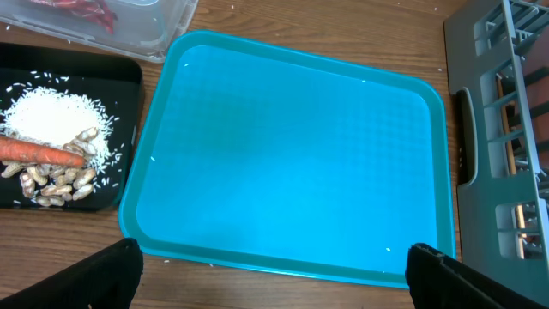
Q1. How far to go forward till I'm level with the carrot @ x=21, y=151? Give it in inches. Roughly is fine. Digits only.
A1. 8

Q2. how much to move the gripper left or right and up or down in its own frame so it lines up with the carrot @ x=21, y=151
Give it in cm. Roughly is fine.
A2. left by 27; down by 5

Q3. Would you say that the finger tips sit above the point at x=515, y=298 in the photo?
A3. yes

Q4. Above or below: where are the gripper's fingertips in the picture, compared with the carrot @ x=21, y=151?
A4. below

